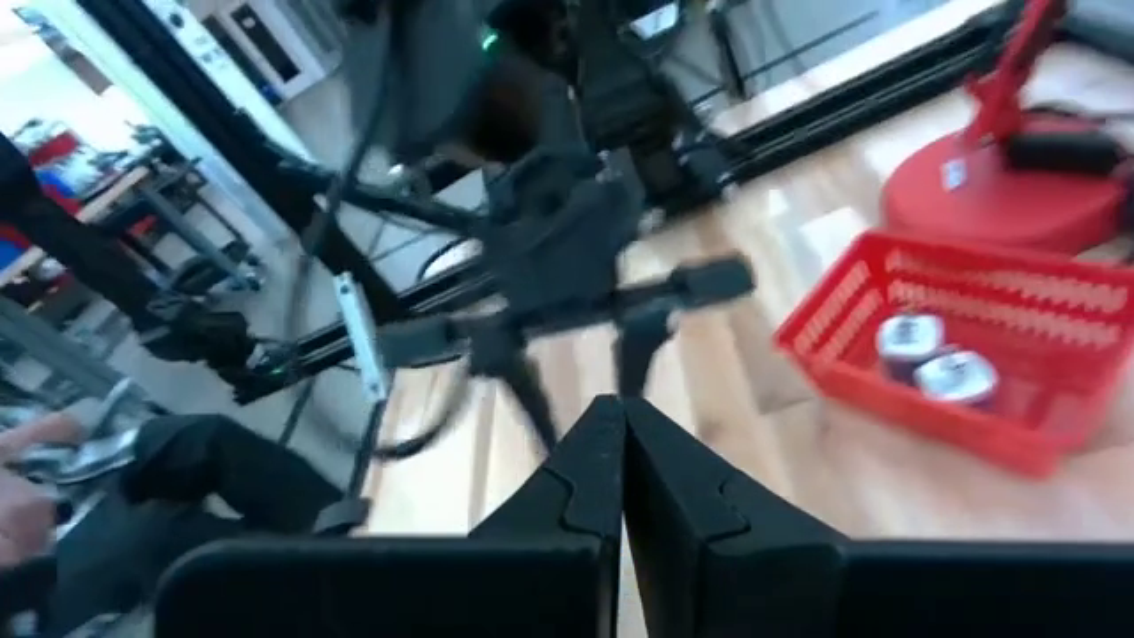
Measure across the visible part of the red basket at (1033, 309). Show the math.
Physical size ≈ 11.3 cm
Edges: (938, 438), (970, 246)
Size in the image = √((970 − 938)² + (438 − 246)²) = 195 px
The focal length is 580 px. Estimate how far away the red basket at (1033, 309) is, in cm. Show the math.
Depth = focal length × physical size ÷ size in the image = 580 × 11.3 ÷ 195 = 33.6 cm
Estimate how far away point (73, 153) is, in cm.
363.3
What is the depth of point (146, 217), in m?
3.378
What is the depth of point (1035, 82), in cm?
48.8
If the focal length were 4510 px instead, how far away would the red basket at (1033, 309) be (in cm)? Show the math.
Depth = focal length × physical size ÷ size in the image = 4510 × 11.3 ÷ 195 = 261.3 cm
